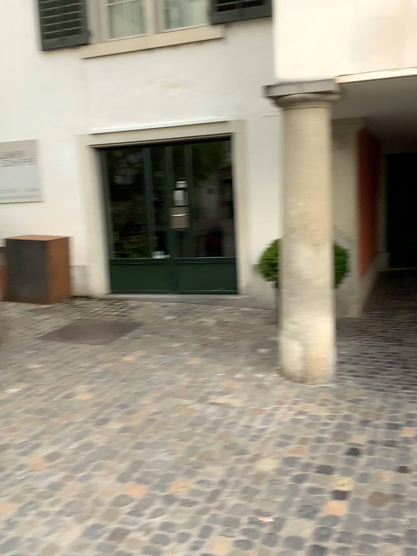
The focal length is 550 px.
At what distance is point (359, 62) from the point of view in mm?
3717

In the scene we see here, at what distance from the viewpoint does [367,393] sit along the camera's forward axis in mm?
3923

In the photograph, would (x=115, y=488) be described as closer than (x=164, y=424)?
Yes

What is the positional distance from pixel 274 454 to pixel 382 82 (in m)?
2.56

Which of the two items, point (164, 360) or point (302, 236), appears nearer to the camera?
point (302, 236)

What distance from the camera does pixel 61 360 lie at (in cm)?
475

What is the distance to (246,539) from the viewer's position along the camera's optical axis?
2.37 m

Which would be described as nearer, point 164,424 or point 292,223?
point 164,424

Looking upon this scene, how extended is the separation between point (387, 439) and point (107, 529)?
5.55ft

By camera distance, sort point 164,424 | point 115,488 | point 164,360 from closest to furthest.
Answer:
point 115,488 < point 164,424 < point 164,360

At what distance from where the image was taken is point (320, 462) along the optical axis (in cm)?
300

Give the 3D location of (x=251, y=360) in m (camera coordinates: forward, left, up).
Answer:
(4.69, -0.37, -0.70)

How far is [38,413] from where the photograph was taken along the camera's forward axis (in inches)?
145

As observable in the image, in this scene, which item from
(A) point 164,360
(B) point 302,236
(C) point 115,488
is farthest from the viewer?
(A) point 164,360

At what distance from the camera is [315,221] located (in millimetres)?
4054

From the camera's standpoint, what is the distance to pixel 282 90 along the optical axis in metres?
3.86

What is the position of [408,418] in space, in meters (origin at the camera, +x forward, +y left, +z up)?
(3.49, -1.28, -0.90)

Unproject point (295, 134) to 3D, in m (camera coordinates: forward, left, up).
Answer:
(3.94, -0.63, 1.04)

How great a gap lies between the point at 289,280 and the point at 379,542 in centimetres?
212

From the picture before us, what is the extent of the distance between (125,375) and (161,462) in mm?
1401

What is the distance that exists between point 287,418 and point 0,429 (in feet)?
5.95

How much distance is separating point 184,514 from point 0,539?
2.64 feet

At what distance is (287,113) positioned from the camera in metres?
3.92
